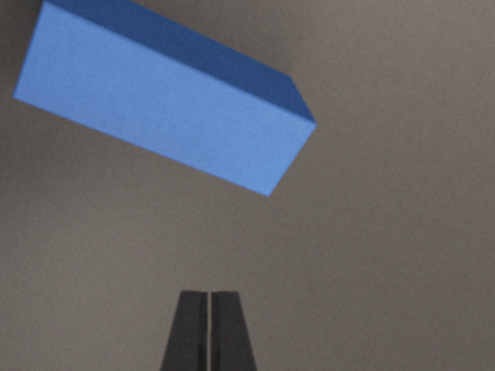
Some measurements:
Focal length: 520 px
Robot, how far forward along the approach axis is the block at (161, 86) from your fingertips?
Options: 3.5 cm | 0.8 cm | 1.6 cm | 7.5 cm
3.5 cm
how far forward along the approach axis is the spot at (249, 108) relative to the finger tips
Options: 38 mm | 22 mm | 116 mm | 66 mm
38 mm
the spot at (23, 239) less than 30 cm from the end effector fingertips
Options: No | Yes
Yes
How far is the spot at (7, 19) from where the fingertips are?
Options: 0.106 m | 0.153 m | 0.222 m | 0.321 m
0.106 m
